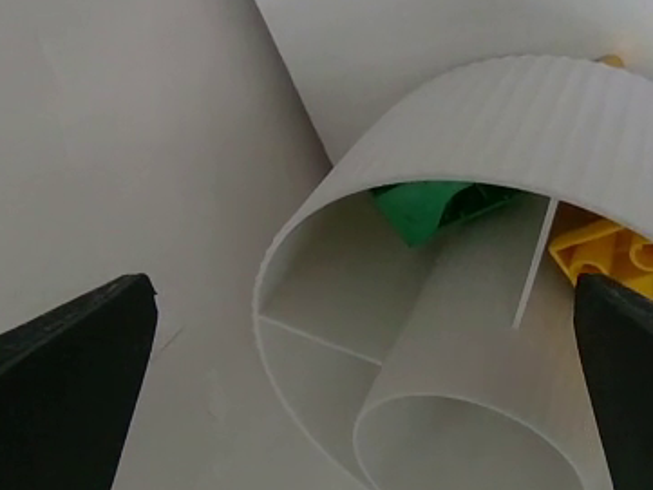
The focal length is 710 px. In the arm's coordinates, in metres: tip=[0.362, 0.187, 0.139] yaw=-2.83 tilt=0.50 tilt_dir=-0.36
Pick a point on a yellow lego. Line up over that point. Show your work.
Yellow lego: pixel (592, 245)
Where the gripper would land: (505, 83)
Gap right in the image ≈ 0.042 m
Gap up in the image ≈ -0.003 m
Image right, in the arm's axes = (cos(yaw), sin(yaw)) = (cos(-2.83), sin(-2.83)) = (-0.952, -0.307)
Image up, in the arm's axes = (-sin(yaw), cos(yaw)) = (0.307, -0.952)
Move = gap right × image right + gap up × image up = 0.042 × (-0.952, -0.307) + (-0.003) × (0.307, -0.952) = (-0.041, -0.010) m
Goal = tip + move = (0.362, 0.187) + (-0.041, -0.010) = (0.321, 0.177) m
Distance to move = √((-0.041)² + (-0.010)²) = 0.042 m
Lined up already (within 0.02 m)? 0.042 ≥ 0.02, so no
